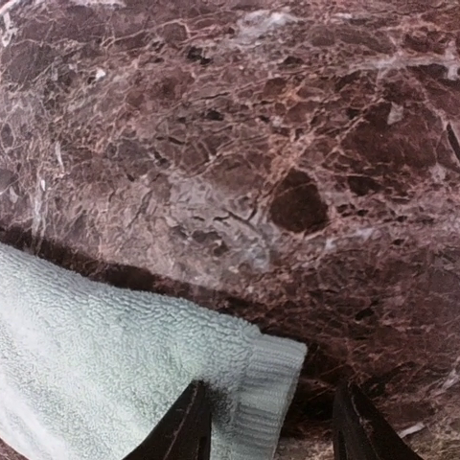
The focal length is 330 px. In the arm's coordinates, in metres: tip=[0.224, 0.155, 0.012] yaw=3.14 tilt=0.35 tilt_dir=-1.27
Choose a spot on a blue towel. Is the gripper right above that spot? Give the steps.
Blue towel: pixel (81, 361)
Spot straight below the gripper: (271, 397)
Gap right in the picture ≈ -0.067 m
Gap up in the picture ≈ 0.006 m
Picture right, in the arm's axes = (cos(yaw), sin(yaw)) = (cos(3.14), sin(3.14)) = (-1.000, 0.002)
Picture up, in the arm's axes = (-sin(yaw), cos(yaw)) = (-0.002, -1.000)
Move = gap right × picture right + gap up × picture up = -0.067 × (-1.000, 0.002) + 0.006 × (-0.002, -1.000) = (0.067, -0.006) m
New position = tip + move = (0.224, 0.155) + (0.067, -0.006) = (0.291, 0.149) m
Length of the move = √(0.067² + (-0.006)²) = 0.067 m
Lined up (within 0.02 m)? 0.067 ≥ 0.02, so no
